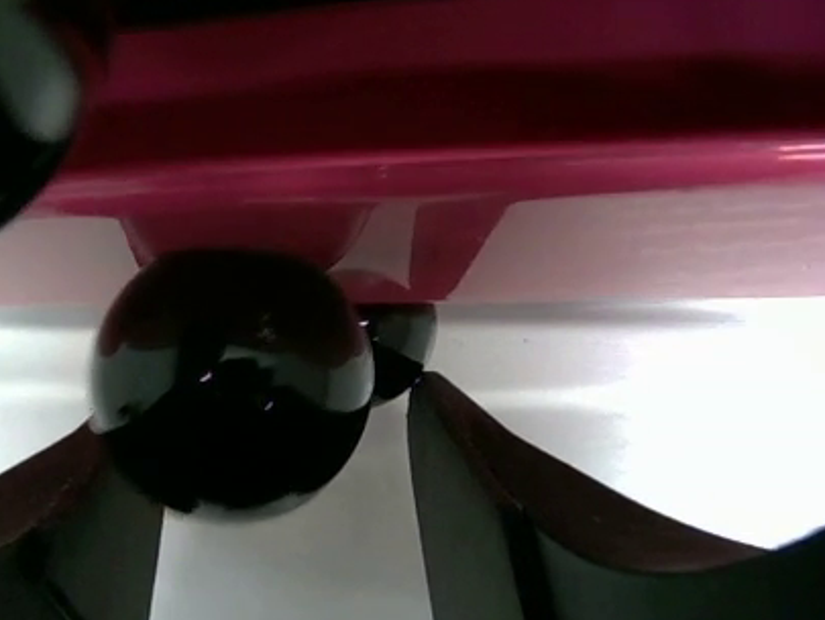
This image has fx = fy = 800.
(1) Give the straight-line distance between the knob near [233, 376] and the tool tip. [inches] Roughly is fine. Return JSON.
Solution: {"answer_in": 3}
